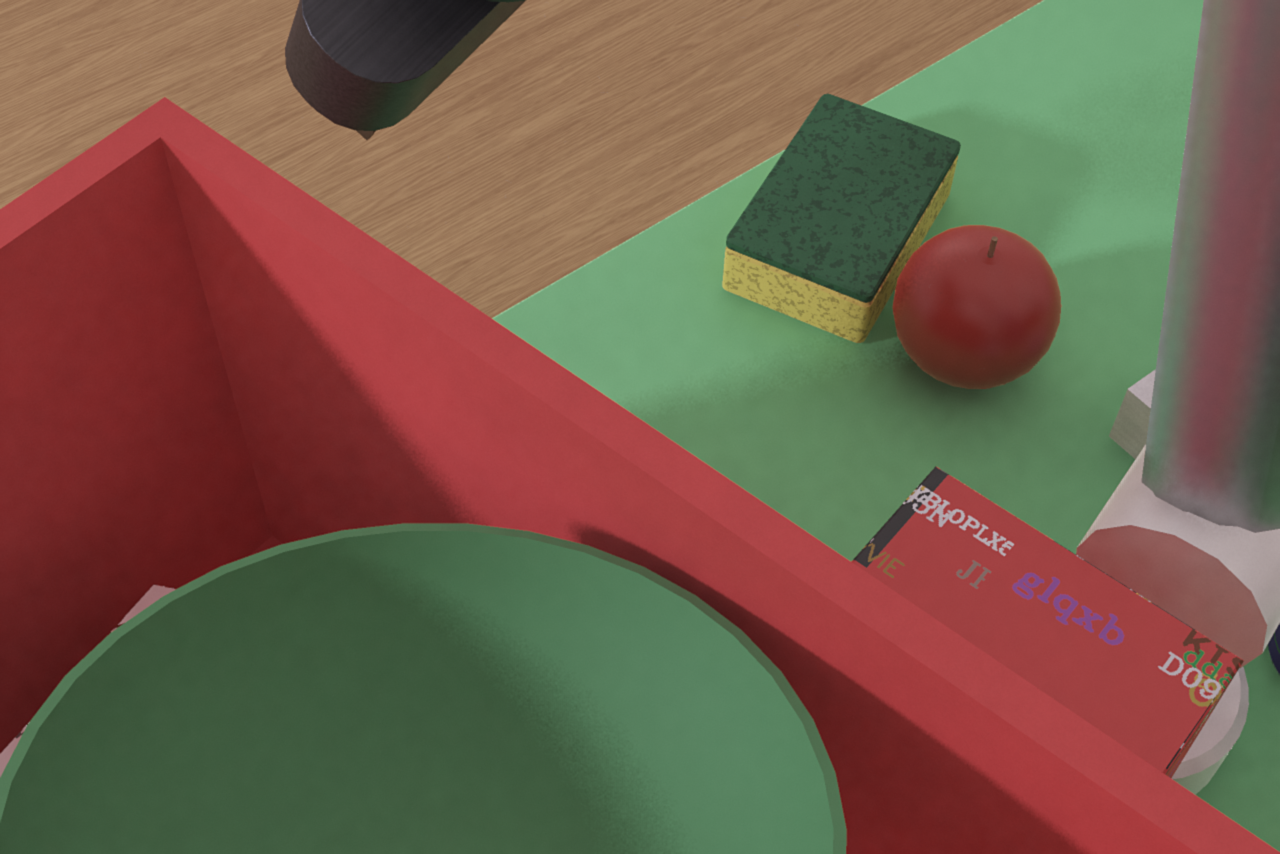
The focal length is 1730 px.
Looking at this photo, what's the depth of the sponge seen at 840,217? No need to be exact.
75 centimetres

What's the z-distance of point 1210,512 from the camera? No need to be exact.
51 centimetres

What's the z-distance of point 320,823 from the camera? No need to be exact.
45 centimetres

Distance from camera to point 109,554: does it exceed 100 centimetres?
no

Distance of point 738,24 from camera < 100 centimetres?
no

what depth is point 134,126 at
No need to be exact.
51 centimetres

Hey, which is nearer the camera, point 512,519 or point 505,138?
point 512,519

